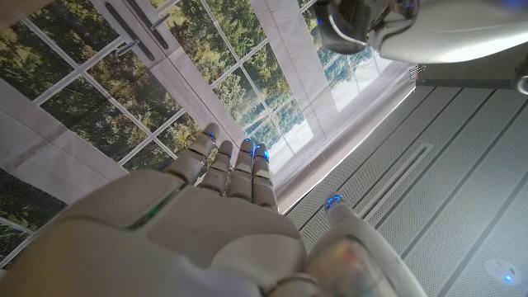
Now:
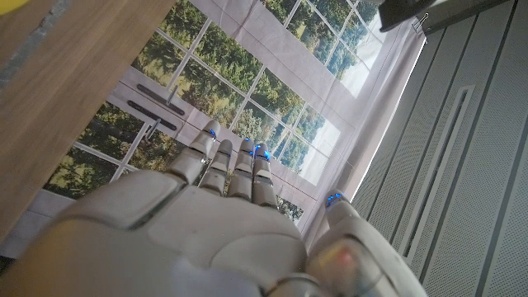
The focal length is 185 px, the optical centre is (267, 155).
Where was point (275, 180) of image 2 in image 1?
hidden
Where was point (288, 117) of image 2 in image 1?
[272, 101]
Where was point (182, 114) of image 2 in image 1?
[165, 47]
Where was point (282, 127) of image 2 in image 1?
[263, 108]
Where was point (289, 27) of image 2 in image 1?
[304, 14]
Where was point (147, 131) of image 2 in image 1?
[119, 47]
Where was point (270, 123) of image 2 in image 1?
[252, 98]
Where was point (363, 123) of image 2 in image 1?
[335, 137]
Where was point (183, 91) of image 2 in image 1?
[174, 24]
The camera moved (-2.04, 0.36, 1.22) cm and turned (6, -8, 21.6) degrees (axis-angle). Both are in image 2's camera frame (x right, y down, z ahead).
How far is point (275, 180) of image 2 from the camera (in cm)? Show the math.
Same point in image 1: hidden, so can't triangulate
Estimated depth: about 66.6 cm
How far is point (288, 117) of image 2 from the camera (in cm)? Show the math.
Same point in image 1: (272, 101)
Lens distortion: small
Corrected for the turn = (272, 101) rotated by (-6, 8, -21.6) degrees = (281, 118)
Disparity in x = 281 - 288 = -7 px, too small to triangulate
Estimated depth: about 66.1 cm
